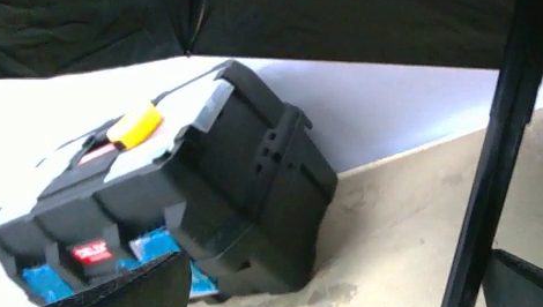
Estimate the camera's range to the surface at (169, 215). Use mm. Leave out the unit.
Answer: 486
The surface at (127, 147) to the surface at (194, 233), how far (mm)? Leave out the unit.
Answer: 131
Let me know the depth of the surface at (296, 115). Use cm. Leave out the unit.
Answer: 58.1
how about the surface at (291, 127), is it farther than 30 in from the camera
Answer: nope
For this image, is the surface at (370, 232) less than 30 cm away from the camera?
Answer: nope
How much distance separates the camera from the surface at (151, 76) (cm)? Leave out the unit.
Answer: 66.4
